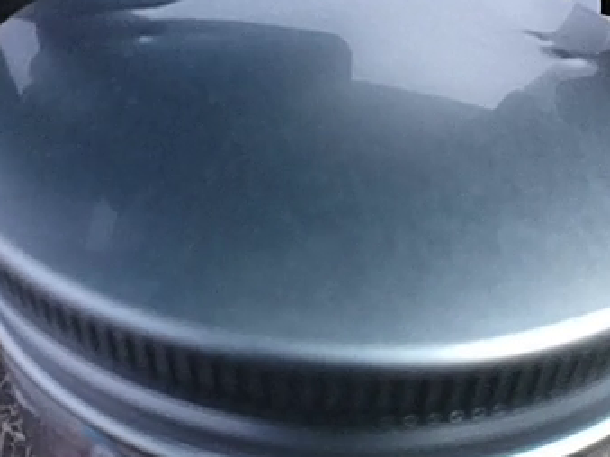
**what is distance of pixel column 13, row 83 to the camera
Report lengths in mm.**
52

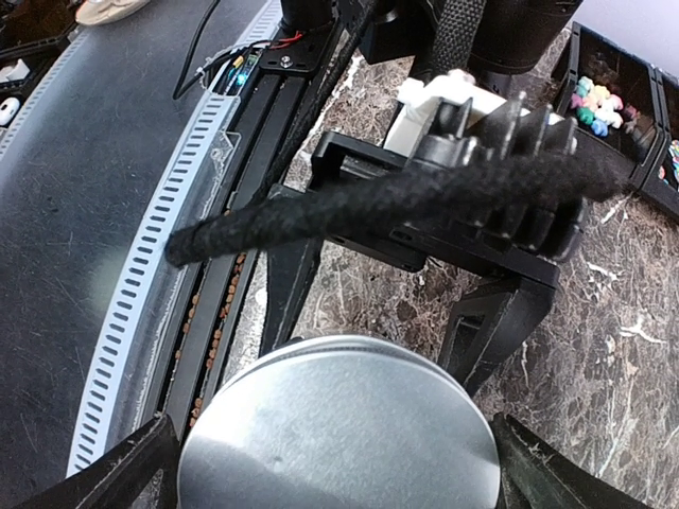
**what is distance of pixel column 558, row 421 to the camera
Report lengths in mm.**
239

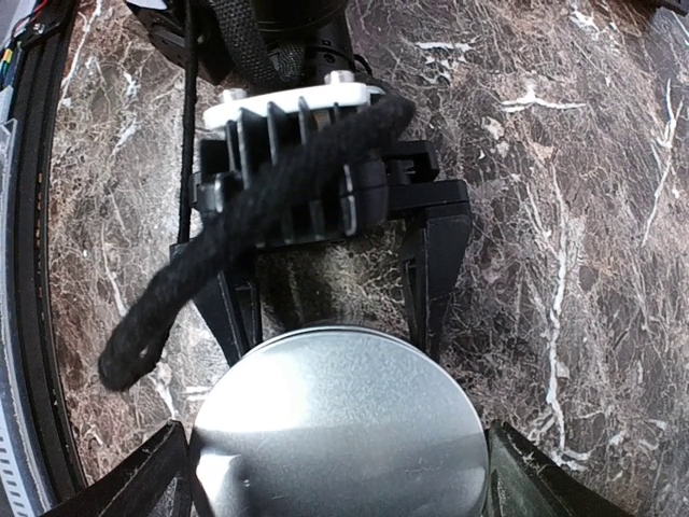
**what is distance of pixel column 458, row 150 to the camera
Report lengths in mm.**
209

